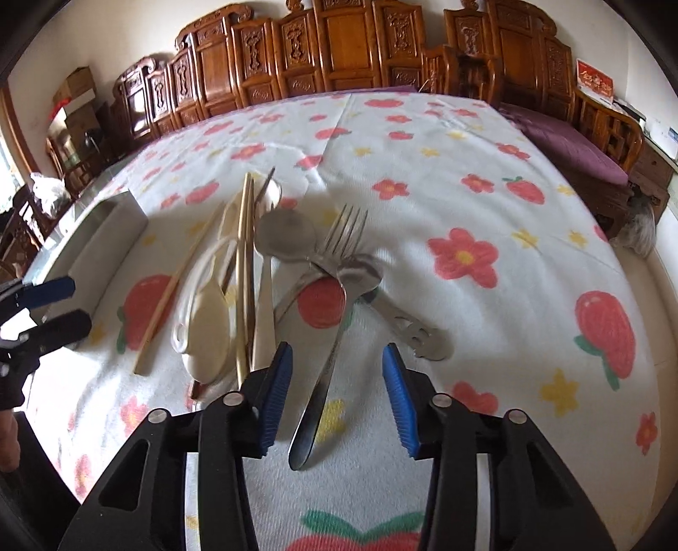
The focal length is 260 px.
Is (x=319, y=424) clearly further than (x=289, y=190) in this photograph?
No

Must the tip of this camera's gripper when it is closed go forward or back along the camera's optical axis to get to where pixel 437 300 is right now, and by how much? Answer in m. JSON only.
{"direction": "forward", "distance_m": 0.026}

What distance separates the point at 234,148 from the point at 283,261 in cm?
29.9

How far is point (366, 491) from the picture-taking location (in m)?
0.097

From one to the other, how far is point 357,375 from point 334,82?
1275mm

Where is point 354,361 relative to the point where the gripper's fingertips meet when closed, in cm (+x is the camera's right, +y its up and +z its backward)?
(0.8, -0.5, -1.1)

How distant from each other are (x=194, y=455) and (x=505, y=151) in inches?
17.67

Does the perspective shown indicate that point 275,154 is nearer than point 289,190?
No

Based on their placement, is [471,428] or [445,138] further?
[445,138]

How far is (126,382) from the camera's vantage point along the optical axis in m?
0.143

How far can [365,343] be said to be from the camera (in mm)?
146

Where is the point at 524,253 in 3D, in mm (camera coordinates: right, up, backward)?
(148, 26, -167)

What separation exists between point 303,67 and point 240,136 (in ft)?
2.947

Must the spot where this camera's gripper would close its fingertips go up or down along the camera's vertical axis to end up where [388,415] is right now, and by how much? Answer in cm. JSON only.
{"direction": "down", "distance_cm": 2.9}

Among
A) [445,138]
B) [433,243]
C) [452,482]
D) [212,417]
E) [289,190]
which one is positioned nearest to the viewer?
[452,482]

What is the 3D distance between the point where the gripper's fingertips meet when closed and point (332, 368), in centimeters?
1.4

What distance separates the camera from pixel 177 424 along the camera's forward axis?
0.067 metres

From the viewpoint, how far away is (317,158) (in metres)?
0.287

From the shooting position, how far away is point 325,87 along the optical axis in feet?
3.157

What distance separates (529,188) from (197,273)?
0.324 meters

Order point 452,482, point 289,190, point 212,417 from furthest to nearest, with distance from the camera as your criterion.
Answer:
point 289,190, point 212,417, point 452,482

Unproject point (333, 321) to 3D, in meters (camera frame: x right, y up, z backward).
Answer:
(-0.003, -0.022, -0.157)

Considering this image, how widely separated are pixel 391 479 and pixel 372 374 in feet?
0.191

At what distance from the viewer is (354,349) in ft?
0.474

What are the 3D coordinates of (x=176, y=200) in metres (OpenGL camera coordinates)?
(-0.218, 0.116, -0.292)

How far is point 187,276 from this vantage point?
0.199m

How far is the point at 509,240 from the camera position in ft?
0.576
